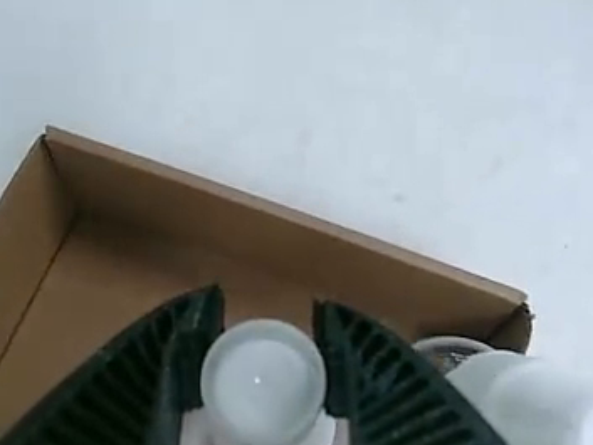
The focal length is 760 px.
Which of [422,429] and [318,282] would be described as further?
[318,282]

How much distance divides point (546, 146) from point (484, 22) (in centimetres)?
6.9

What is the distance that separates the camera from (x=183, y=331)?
0.410 feet

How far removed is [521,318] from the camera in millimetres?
232

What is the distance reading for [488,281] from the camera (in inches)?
9.23

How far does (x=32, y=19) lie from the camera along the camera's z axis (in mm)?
343

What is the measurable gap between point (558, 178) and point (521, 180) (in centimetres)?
1.6

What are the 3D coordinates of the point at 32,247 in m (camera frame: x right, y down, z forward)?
(-0.093, 0.009, 0.266)

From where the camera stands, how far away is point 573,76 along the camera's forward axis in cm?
34.5

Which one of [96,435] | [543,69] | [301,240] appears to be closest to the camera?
[96,435]

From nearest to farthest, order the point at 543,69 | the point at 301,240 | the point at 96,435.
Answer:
the point at 96,435 < the point at 301,240 < the point at 543,69

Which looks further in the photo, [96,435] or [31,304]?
[31,304]

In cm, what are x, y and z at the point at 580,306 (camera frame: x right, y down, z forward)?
(11.0, 3.3, 29.9)

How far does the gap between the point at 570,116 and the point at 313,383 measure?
253 mm

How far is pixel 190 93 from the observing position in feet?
1.080

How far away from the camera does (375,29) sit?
35.0 cm

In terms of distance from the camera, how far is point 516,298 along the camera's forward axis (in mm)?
233

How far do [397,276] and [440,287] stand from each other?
0.046 feet

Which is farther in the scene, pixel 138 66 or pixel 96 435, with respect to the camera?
pixel 138 66

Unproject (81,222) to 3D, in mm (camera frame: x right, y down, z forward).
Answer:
(-84, 0, 294)

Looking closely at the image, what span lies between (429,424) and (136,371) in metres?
0.044

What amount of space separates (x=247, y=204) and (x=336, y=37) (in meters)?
0.141

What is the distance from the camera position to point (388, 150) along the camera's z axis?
0.322m
